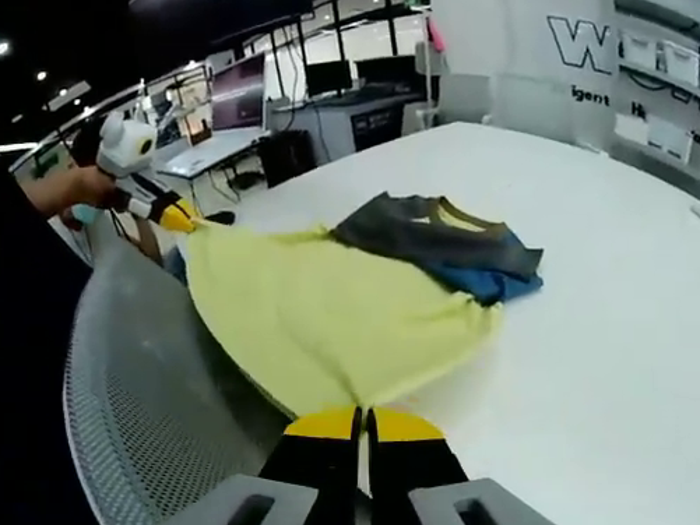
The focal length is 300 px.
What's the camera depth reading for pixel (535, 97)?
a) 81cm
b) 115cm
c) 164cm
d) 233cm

b) 115cm

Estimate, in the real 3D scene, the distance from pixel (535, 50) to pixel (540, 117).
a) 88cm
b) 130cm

b) 130cm

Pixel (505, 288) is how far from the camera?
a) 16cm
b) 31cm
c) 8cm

b) 31cm

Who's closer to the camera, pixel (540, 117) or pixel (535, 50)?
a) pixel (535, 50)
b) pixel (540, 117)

b) pixel (540, 117)

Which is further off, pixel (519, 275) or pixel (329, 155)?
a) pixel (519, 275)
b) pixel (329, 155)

b) pixel (329, 155)

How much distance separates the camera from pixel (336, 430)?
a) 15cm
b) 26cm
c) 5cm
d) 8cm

d) 8cm

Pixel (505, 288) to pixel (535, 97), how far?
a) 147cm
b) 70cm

a) 147cm

